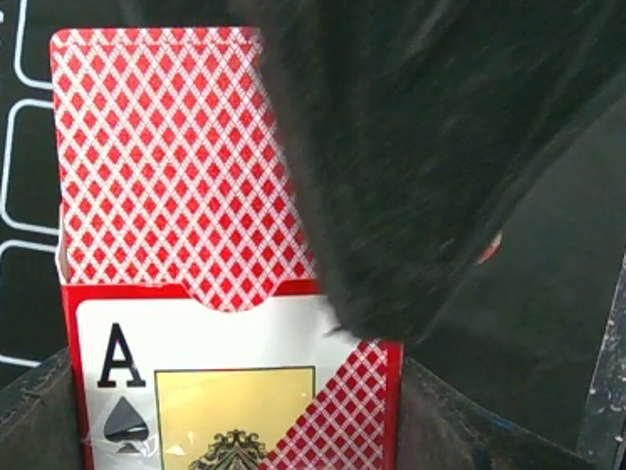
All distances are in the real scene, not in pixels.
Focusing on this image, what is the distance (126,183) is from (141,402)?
42mm

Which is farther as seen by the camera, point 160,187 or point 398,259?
point 160,187

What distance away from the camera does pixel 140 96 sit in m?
0.114

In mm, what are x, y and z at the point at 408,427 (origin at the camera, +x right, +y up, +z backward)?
(17, -35, -120)

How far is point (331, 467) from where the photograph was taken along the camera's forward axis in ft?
0.427

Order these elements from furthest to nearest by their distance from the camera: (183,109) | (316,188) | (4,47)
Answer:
(4,47) > (183,109) > (316,188)

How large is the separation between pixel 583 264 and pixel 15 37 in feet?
1.107

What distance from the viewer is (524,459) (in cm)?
8.8

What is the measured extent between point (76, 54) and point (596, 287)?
1.124 ft

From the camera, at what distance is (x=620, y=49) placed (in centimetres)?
7.0

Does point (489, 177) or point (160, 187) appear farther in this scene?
point (160, 187)

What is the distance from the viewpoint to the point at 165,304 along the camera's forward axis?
12.0cm

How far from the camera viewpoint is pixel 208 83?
11.5 centimetres

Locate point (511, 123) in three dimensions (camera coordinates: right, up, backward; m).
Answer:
(0.021, 0.012, -0.073)

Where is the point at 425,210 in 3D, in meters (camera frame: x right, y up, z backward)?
(0.012, 0.003, -0.075)

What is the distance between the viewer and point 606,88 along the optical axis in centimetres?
7.1

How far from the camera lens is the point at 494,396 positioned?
0.384m

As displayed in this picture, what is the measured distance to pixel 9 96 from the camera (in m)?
0.353

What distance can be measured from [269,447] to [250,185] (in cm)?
5.2

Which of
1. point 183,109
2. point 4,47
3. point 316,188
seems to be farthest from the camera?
point 4,47

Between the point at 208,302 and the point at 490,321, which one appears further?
the point at 490,321

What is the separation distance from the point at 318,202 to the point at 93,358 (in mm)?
71

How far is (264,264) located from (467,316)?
0.279 meters
